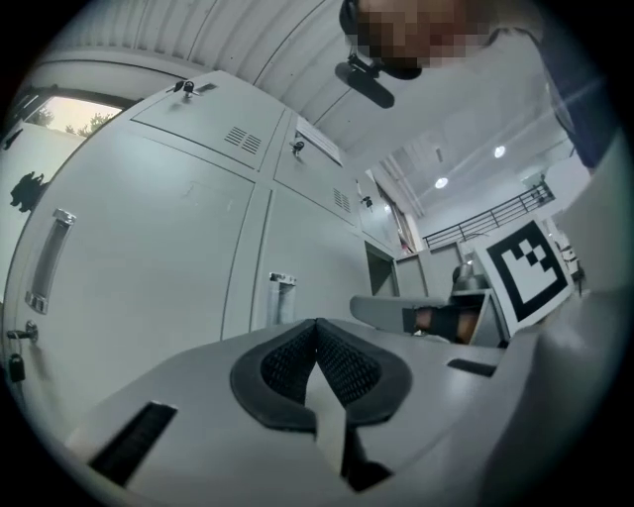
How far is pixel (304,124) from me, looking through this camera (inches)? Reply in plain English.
In camera coordinates, pixel (304,124) has a depth of 17.9in.
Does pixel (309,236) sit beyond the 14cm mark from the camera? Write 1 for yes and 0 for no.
1
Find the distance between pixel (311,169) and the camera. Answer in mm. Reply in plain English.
Pixel (311,169) sits 363mm from the camera.
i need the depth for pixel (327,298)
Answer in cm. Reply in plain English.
Looking through the camera, pixel (327,298) is about 24.9cm away.
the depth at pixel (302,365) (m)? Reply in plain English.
Seen from the camera, pixel (302,365) lies at a depth of 0.085m.
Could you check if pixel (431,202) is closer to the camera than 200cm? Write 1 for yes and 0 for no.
0
